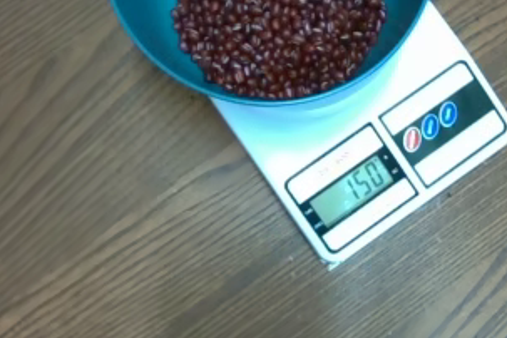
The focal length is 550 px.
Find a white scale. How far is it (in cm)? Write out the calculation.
Location: (360, 154)
Endpoints: (272, 185), (466, 52)
Size in the image = √((466 − 272)² + (185 − 52)²) = 235 px
Physical size ≈ 15.2 cm
Distance from the camera = focal length × physical size / size in the image = 550 × 15.2 / 235 = 35.6 cm
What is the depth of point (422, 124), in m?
0.349
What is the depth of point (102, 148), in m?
0.359
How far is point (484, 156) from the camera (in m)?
0.354
